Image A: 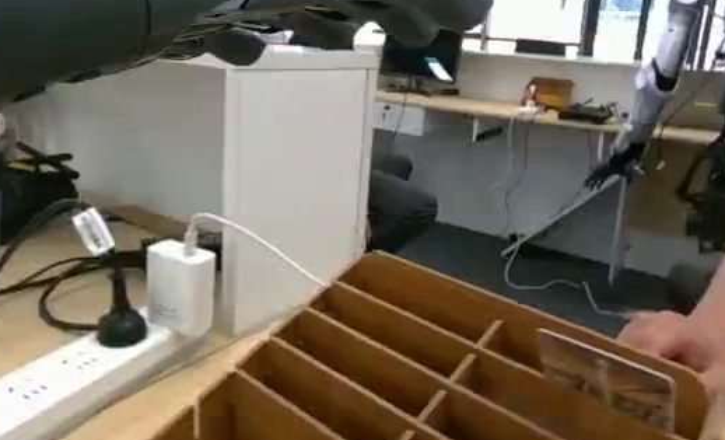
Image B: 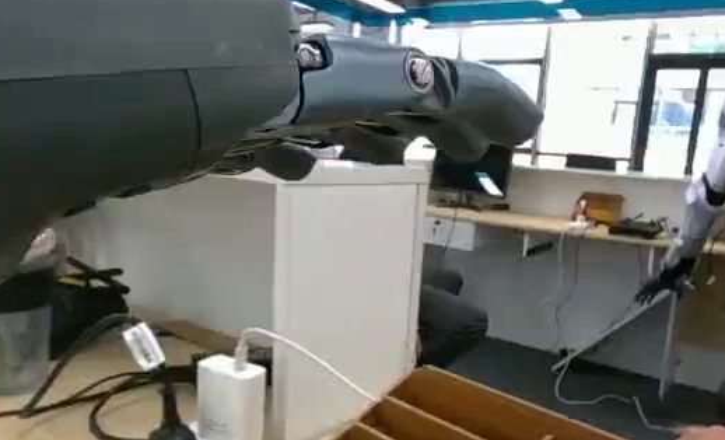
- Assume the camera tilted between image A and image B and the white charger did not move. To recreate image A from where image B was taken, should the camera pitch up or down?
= down
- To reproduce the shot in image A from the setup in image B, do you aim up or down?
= down
